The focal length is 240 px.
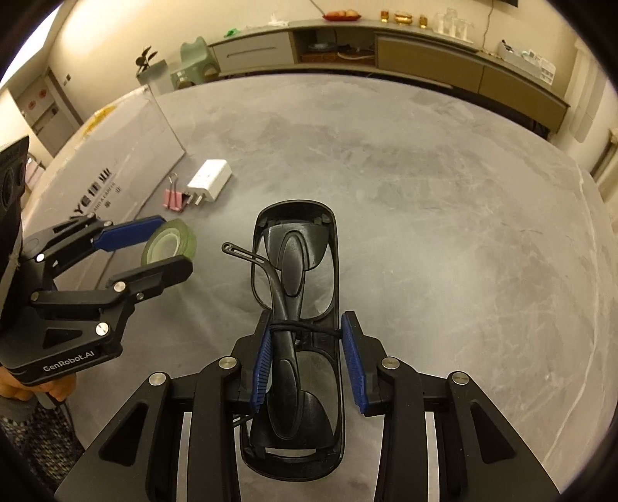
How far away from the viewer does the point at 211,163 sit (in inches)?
8.95

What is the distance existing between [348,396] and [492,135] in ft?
1.206

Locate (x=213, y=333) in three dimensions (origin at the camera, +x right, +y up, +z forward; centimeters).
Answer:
(-7.1, -5.9, 16.5)

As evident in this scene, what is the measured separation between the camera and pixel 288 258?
0.392 ft

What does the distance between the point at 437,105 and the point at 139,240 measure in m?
0.410

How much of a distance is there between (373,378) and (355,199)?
0.162m

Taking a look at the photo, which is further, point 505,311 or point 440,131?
point 440,131

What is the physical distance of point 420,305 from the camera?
153mm

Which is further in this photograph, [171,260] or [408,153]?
[408,153]

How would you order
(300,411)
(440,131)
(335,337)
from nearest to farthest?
(300,411), (335,337), (440,131)

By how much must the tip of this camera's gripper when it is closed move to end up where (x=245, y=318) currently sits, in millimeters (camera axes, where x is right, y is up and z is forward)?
(-46, -10, 39)

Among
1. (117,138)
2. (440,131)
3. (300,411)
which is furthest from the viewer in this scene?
(440,131)

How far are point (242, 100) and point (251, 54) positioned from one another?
129.9cm

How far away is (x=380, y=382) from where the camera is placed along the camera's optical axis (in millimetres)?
71

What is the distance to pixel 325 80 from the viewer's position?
0.338 metres

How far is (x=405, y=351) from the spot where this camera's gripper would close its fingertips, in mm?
72

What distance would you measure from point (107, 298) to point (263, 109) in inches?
13.04

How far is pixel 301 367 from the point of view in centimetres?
10.2

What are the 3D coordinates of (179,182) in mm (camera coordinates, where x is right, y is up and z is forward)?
(-158, 91, 258)

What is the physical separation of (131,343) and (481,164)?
414mm

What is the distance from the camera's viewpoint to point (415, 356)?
0.450 ft

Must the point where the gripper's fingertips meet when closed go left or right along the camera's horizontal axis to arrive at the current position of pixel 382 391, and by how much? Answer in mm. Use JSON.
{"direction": "right", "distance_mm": 24}

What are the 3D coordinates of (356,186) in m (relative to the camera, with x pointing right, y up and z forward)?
(0.047, 0.064, 0.209)

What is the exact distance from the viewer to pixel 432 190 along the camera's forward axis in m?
0.197

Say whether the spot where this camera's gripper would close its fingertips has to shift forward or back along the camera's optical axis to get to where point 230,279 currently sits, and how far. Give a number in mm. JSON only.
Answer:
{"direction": "forward", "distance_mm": 55}

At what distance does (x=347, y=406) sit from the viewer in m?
0.129

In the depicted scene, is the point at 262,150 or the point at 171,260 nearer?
the point at 171,260
